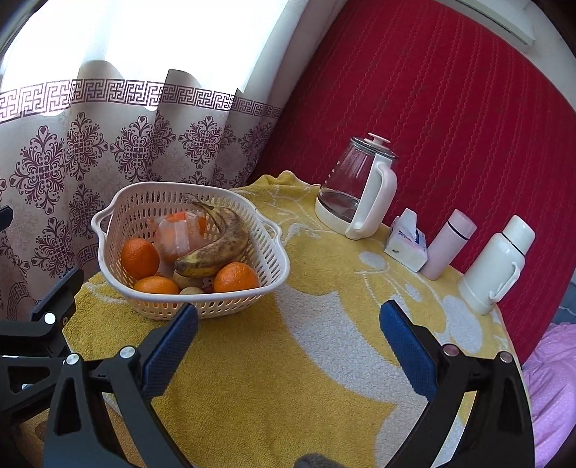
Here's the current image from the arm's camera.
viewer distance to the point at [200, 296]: 13.6 cm
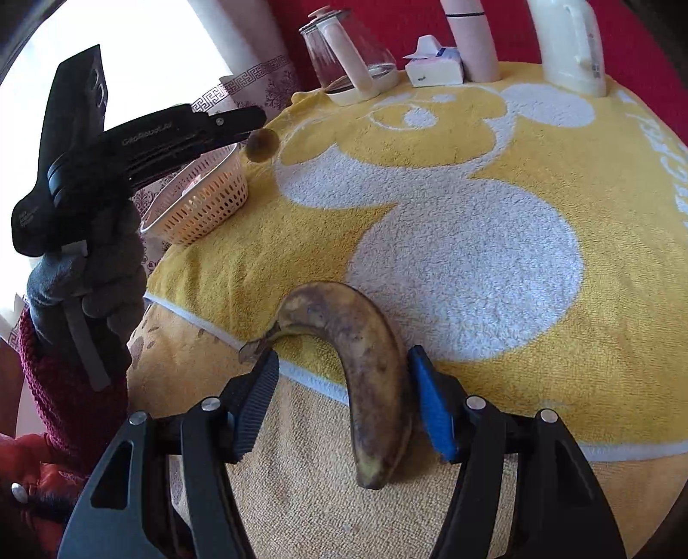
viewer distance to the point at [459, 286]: 13.7 cm
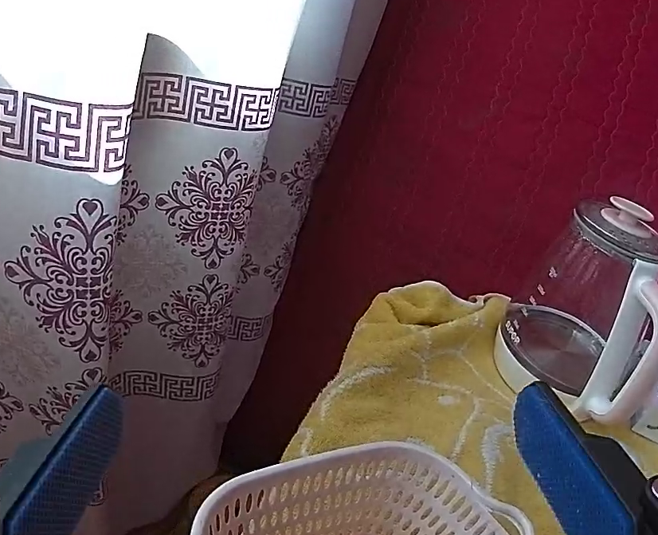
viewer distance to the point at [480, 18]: 79.3 cm
